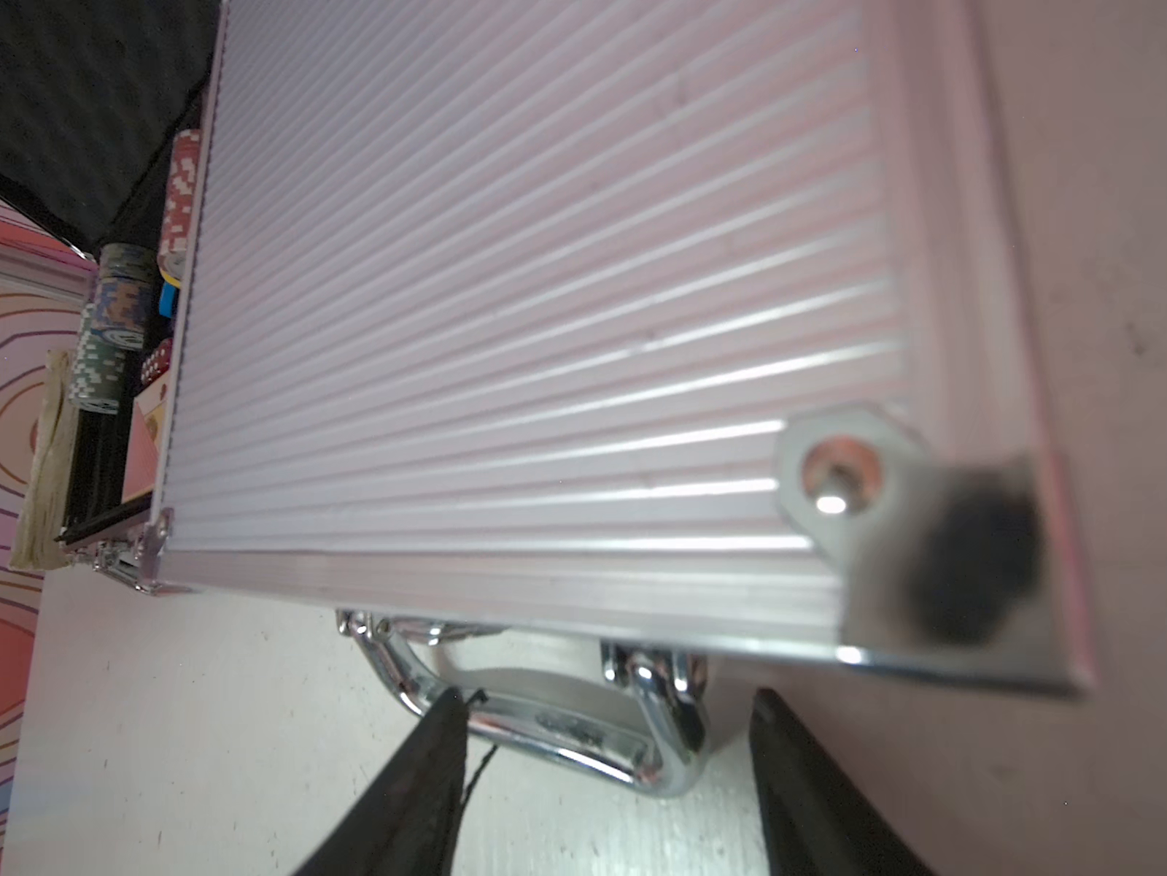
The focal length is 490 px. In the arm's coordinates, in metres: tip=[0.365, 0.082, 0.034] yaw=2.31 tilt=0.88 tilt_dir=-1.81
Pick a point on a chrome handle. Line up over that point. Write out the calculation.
Chrome handle: at (655, 761)
Spot straight below the gripper: (642, 703)
Error right in the image ≈ -0.004 m
Error up in the image ≈ -0.014 m
Image right, in the arm's axes = (cos(yaw), sin(yaw)) = (cos(2.31), sin(2.31)) = (-0.674, 0.739)
Image up, in the arm's axes = (-sin(yaw), cos(yaw)) = (-0.739, -0.674)
Move = error right × image right + error up × image up = -0.004 × (-0.674, 0.739) + (-0.014) × (-0.739, -0.674) = (0.013, 0.006) m
New position = tip + move = (0.365, 0.082) + (0.013, 0.006) = (0.378, 0.088) m
Length of the move = √(0.013² + 0.006²) = 0.014 m
Lined up before the move (within 0.02 m)? 0.014 < 0.02, so yes
